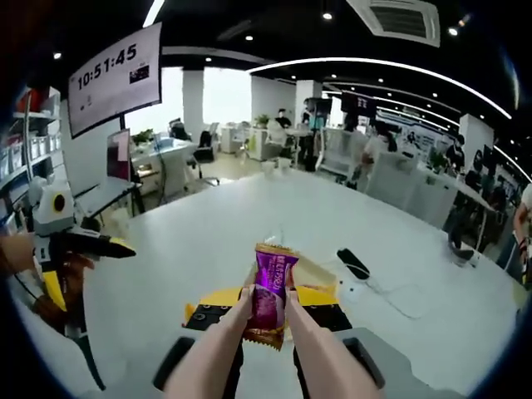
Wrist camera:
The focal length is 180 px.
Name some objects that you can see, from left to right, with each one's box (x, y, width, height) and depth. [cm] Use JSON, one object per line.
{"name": "green potted plant", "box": [132, 129, 22, 16], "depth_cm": 199.5}
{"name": "black office chair", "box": [190, 131, 29, 55], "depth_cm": 215.8}
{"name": "white office chair", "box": [233, 121, 17, 43], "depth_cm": 422.3}
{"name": "beige shallow box", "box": [244, 252, 93, 44], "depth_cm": 39.3}
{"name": "green potted plant", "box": [255, 114, 15, 15], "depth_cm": 380.5}
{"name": "white office chair", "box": [266, 119, 22, 29], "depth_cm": 328.0}
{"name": "white office chair", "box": [316, 129, 51, 50], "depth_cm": 184.6}
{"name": "large display screen", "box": [341, 93, 36, 26], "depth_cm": 207.7}
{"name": "white office chair", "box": [365, 153, 53, 57], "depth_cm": 75.4}

